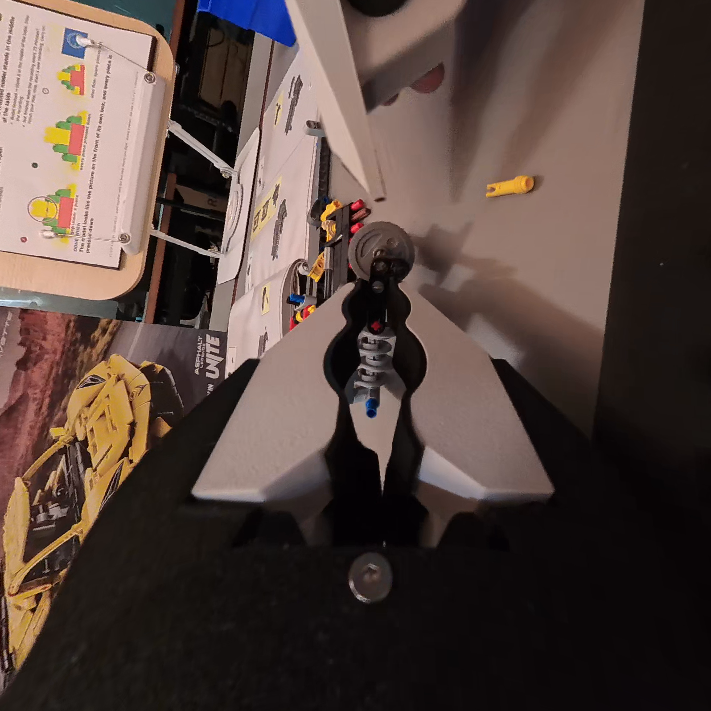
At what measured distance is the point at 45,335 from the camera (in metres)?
0.403

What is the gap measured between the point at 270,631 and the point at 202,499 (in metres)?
0.027

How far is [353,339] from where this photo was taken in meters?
0.109

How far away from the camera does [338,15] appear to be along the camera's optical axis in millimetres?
101

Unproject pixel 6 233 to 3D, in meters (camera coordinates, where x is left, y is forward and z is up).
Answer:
(0.394, 0.425, 0.142)

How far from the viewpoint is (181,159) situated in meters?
1.764

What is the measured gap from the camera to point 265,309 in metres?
0.333

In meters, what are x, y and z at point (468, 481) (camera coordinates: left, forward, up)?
(-0.021, 0.067, -0.023)

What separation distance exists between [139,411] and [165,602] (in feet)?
1.450

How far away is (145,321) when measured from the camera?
158.2cm

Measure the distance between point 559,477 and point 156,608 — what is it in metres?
0.067

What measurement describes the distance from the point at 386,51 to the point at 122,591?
6.02 inches

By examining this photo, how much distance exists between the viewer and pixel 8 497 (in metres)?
0.375

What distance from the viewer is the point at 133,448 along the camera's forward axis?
1.402ft

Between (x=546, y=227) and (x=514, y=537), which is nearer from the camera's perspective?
(x=514, y=537)

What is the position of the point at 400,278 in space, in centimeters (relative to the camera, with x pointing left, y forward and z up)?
(-1.8, 14.1, 3.2)

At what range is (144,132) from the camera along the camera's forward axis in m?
0.412

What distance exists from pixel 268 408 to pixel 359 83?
4.25 inches

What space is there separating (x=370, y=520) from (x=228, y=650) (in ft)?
0.479

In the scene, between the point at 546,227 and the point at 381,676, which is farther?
the point at 546,227

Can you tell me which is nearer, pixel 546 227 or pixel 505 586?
pixel 505 586
